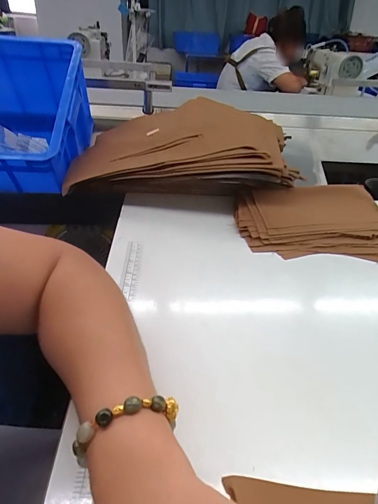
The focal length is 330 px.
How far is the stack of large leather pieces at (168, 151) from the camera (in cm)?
65.6
